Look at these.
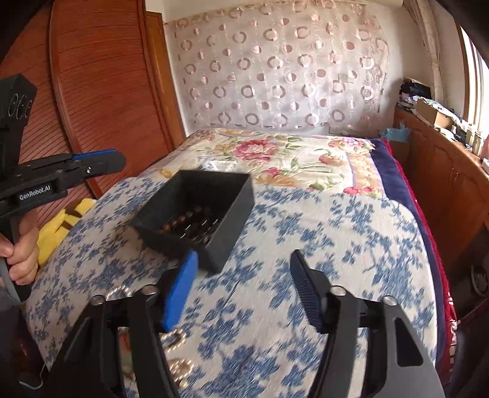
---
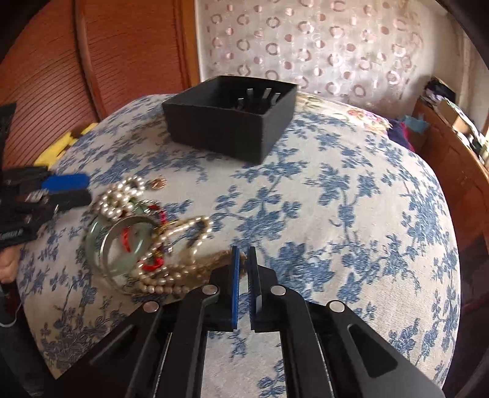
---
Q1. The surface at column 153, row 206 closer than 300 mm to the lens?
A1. yes

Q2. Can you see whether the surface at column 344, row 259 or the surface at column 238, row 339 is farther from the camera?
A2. the surface at column 344, row 259

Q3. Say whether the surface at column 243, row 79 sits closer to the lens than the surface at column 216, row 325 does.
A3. no

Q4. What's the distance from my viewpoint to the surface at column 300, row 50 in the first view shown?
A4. 1286 mm

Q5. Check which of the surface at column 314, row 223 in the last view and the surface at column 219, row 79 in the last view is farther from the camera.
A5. the surface at column 219, row 79 in the last view

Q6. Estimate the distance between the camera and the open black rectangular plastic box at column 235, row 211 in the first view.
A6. 218 mm

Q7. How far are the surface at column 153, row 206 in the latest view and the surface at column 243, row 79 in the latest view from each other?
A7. 218 mm

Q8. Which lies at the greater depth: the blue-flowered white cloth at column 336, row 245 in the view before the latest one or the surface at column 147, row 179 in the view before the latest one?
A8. the surface at column 147, row 179 in the view before the latest one

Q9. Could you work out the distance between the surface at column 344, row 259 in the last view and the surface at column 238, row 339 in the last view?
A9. 94 mm

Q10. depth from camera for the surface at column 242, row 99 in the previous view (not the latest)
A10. 1815 mm

